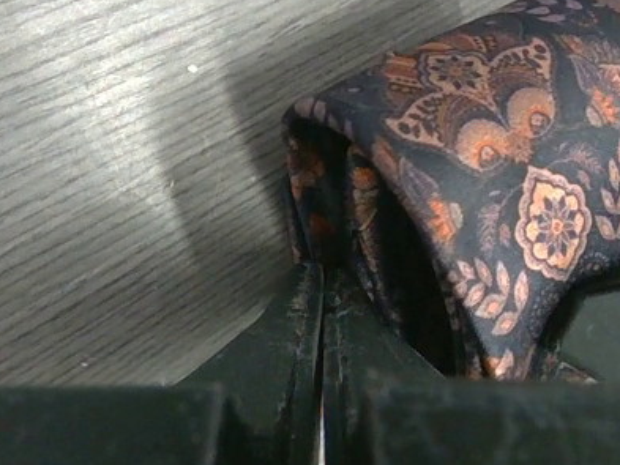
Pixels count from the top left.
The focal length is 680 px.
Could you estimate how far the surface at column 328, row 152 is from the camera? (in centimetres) I'd say 13.4 centimetres.
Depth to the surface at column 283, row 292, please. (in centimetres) I'd say 12.4 centimetres.
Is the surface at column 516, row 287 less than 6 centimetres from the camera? no
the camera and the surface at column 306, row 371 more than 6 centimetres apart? yes
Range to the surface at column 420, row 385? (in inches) Roughly 1.4 inches.
